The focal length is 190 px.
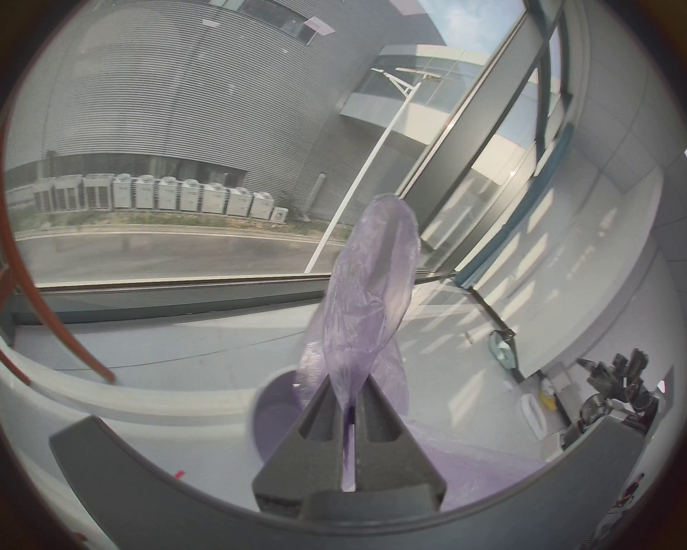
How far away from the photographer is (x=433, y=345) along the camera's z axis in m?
1.003

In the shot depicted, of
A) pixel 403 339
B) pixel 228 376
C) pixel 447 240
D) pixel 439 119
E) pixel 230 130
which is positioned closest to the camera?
pixel 230 130

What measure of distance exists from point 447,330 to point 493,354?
753mm

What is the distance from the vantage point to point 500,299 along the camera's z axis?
89.15 inches

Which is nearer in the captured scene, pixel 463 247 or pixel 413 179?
pixel 413 179

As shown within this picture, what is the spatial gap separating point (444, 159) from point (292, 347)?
34.90 inches

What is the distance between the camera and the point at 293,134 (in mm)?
362

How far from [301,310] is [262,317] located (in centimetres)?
16.5

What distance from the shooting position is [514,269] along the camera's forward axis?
211.4 centimetres

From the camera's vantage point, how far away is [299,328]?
0.652m

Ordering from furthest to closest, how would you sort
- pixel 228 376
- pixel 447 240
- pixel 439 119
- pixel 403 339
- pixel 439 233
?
pixel 447 240, pixel 439 233, pixel 403 339, pixel 439 119, pixel 228 376

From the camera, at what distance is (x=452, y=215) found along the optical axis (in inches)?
47.19

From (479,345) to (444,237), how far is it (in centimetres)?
100.6

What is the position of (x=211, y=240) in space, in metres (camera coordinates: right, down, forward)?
(-0.357, -0.093, 0.436)

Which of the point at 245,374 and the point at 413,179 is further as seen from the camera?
the point at 413,179

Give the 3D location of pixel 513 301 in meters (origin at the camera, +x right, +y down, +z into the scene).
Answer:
(2.495, 0.384, 2.115)

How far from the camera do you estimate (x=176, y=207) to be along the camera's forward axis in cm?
32.1

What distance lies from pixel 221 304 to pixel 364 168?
2.040 ft

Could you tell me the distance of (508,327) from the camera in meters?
2.139

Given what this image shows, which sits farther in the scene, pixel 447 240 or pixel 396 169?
pixel 447 240

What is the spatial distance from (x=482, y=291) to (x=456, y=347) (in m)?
1.911

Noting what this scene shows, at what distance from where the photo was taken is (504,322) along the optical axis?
2190 mm

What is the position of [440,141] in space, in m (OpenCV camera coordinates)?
(0.388, -0.532, 0.592)
